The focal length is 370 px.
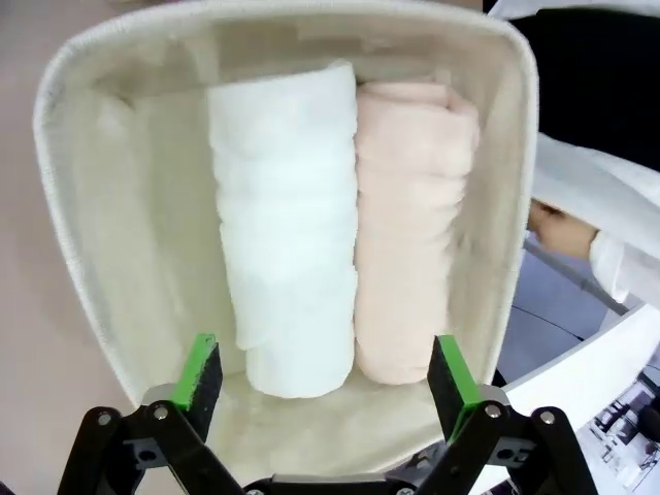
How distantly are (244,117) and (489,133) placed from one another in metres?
0.137

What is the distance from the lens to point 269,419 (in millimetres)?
273

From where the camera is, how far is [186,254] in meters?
0.244

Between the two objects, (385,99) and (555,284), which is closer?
(385,99)

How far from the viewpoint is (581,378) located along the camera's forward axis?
70.1 cm

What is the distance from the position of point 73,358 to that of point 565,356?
0.771 meters

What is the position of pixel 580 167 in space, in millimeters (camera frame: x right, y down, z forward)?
(299, -105, 371)

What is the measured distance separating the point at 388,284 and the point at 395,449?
5.22 inches

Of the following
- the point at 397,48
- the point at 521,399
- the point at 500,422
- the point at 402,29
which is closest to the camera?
the point at 500,422

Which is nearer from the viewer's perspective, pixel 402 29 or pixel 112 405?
pixel 402 29

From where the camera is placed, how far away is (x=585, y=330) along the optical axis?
1524mm

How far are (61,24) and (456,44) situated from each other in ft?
0.766

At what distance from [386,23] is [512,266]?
0.501 feet

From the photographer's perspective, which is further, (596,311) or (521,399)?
(596,311)

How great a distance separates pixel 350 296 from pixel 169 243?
125 mm

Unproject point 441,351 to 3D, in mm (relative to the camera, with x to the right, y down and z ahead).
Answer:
(40, 35, 127)

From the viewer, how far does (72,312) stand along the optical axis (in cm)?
23.2

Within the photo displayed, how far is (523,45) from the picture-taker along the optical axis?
0.473 feet

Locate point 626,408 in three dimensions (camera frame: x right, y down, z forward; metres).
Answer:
(2.532, 1.322, 2.279)

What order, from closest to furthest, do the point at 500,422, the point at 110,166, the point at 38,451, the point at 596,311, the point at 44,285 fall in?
the point at 500,422 < the point at 110,166 < the point at 44,285 < the point at 38,451 < the point at 596,311

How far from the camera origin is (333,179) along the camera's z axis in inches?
6.82

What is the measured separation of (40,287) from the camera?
0.214m

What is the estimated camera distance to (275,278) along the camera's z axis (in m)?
0.192
